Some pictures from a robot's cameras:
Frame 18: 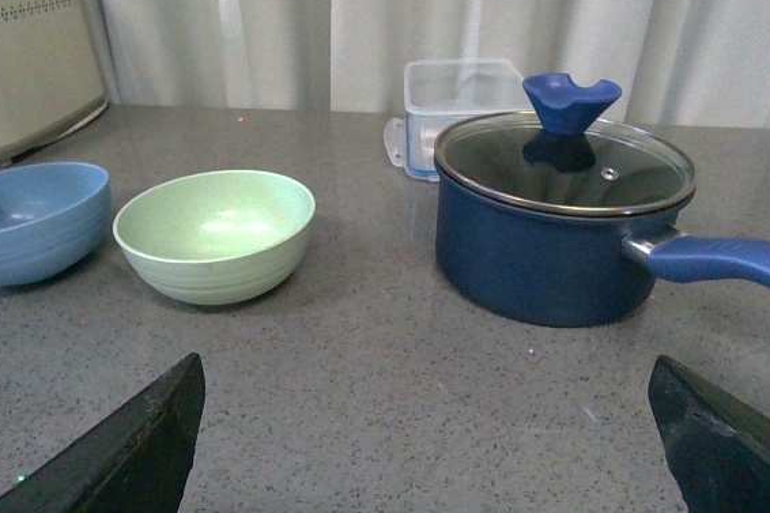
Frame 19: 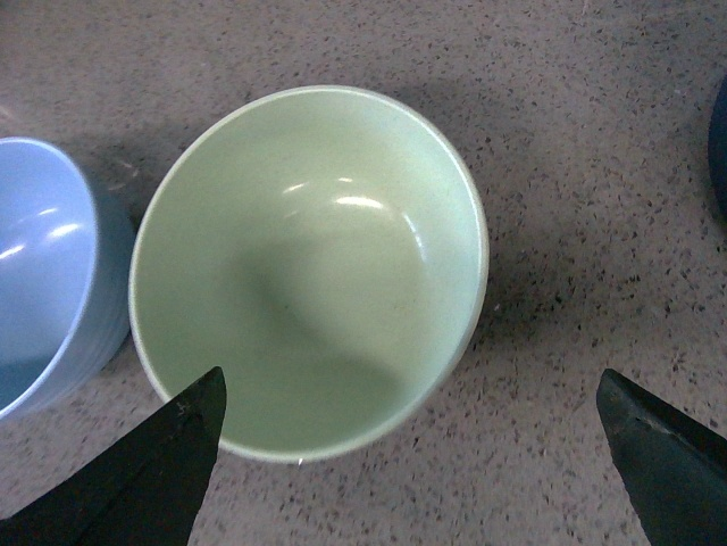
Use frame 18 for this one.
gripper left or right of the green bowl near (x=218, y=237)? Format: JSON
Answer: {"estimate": "right"}
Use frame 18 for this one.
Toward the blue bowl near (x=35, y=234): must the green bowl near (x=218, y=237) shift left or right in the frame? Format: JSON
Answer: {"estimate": "left"}
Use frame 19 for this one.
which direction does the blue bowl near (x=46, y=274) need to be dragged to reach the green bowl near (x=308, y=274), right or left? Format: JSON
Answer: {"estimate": "right"}
